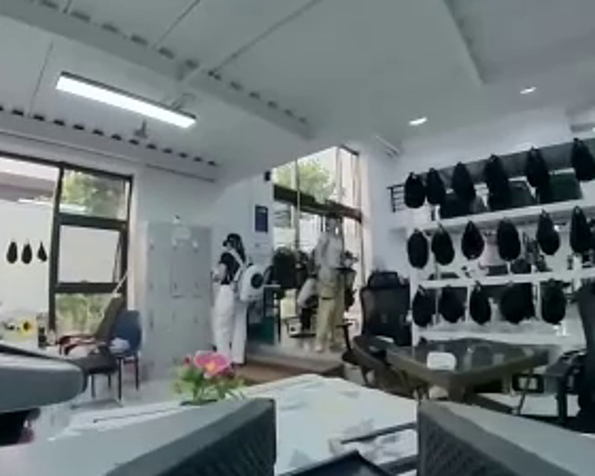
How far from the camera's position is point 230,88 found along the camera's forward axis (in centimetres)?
285.5

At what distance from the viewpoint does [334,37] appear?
2.228 m

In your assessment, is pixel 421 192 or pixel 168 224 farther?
pixel 168 224

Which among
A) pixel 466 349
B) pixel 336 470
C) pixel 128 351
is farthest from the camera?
pixel 128 351

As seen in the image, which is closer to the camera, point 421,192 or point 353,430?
point 353,430

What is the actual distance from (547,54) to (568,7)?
18.43 inches

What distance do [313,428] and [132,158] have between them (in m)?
4.235

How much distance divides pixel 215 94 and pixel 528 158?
2.514 m

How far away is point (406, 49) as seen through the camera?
2.308 m

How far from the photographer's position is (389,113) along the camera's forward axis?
304.4cm

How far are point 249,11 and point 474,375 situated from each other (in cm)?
252.0

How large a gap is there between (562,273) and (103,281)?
182.46 inches

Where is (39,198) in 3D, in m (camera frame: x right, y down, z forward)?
(-3.098, -0.482, 3.403)

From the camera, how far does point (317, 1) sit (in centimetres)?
188.3

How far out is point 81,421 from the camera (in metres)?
0.518

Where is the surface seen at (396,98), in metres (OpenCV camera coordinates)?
(0.955, -1.396, 2.980)

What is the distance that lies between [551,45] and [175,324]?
184.10 inches

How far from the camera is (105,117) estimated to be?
10.764 ft

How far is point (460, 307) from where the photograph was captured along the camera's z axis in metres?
1.895

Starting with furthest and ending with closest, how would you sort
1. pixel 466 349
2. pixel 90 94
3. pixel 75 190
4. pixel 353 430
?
1. pixel 75 190
2. pixel 90 94
3. pixel 466 349
4. pixel 353 430

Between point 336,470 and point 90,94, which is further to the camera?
point 90,94

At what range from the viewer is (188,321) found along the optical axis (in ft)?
12.558

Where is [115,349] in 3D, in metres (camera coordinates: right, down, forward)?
(-1.639, 0.974, 2.654)
